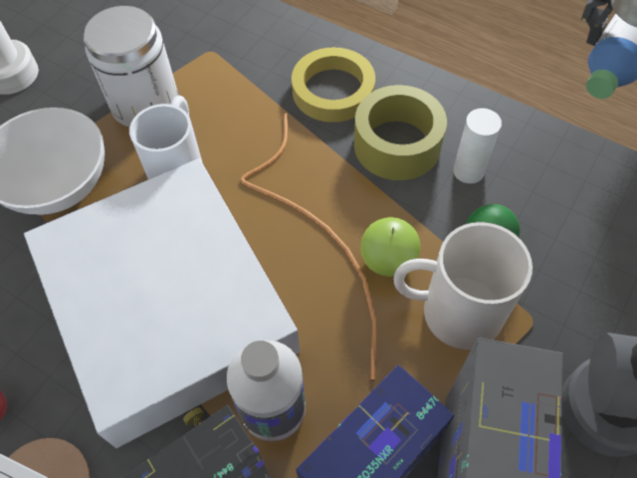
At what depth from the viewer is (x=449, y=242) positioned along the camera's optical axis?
60.6cm

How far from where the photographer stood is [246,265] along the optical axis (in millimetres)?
646

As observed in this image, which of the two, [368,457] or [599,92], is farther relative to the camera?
[599,92]

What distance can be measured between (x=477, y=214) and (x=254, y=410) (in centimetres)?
31.7

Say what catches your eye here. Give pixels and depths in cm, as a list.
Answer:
- bottle [268,389]: 52.4 cm

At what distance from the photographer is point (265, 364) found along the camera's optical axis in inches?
20.09

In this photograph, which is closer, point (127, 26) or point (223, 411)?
point (223, 411)

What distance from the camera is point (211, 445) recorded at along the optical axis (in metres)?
0.441

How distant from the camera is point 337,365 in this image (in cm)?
65.3

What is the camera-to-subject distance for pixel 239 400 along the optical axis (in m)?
0.536

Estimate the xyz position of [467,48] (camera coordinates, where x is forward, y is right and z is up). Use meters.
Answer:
(2.096, 0.481, 0.615)

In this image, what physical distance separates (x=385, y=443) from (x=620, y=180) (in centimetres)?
44.7

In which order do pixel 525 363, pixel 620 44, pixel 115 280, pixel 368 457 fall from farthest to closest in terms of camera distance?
1. pixel 620 44
2. pixel 115 280
3. pixel 368 457
4. pixel 525 363

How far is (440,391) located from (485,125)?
0.284 metres

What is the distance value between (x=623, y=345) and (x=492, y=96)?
1.334ft

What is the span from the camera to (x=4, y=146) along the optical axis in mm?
756

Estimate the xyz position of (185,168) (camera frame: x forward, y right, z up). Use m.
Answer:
(0.708, -0.145, 0.077)

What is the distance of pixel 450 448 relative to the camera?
1.782ft
